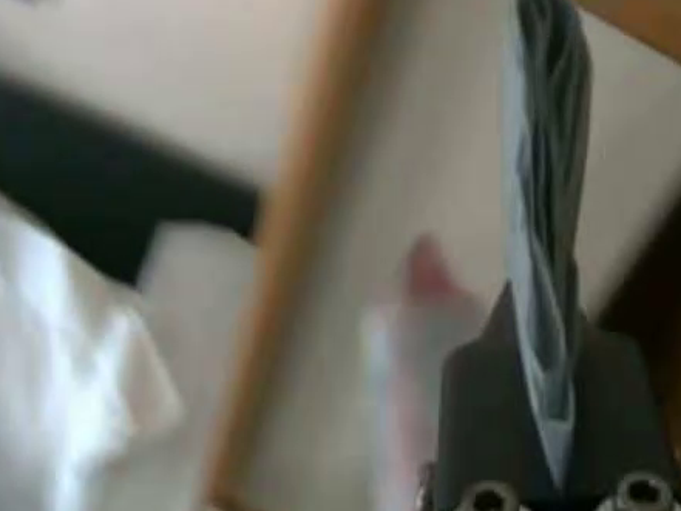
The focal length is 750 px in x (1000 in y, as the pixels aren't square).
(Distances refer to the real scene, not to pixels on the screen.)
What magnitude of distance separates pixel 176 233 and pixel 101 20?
166mm

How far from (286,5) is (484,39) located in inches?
16.74

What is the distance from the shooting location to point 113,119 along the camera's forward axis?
80.8cm

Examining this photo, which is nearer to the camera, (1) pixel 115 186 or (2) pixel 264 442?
(2) pixel 264 442

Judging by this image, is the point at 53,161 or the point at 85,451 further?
the point at 53,161

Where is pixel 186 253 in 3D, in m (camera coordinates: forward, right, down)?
(0.776, -0.147, -0.001)

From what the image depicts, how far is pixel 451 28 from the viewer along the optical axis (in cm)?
29.8

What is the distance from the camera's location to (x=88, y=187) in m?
0.789

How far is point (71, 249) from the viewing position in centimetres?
77.9

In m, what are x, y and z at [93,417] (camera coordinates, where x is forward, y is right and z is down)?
(0.644, -0.193, 0.097)

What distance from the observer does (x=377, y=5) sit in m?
0.283

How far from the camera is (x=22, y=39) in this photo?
76.8 cm

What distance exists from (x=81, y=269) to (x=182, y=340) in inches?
4.40

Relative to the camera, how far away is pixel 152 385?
648 mm

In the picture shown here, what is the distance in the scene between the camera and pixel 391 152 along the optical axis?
33.9 centimetres

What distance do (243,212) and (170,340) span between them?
0.169m

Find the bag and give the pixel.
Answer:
(547, 155)

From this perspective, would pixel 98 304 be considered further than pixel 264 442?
Yes
